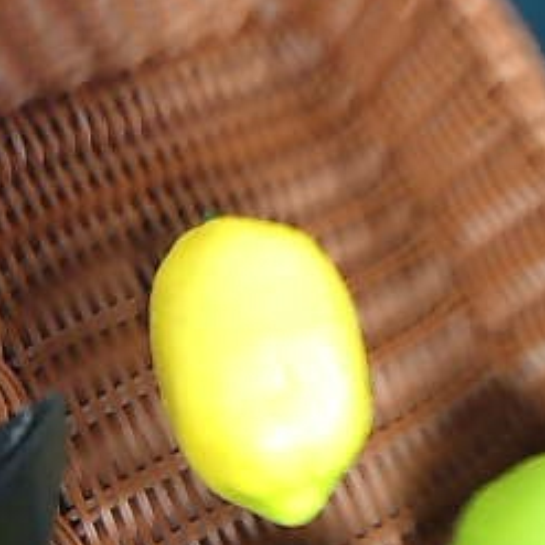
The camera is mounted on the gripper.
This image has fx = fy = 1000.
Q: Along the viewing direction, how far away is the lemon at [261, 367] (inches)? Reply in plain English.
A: In this image, the depth of the lemon at [261, 367] is roughly 9.4 in.
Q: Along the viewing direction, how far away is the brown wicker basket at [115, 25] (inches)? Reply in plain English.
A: In this image, the depth of the brown wicker basket at [115, 25] is roughly 12.1 in.
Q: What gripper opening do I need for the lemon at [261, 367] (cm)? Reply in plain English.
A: The width of the lemon at [261, 367] is 5.2 cm.
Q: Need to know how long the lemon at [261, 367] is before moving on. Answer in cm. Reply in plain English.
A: The length of the lemon at [261, 367] is about 8.0 cm.
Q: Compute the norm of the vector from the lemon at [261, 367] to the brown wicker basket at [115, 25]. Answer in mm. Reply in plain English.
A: The actual distance between the lemon at [261, 367] and the brown wicker basket at [115, 25] is close to 128 mm.
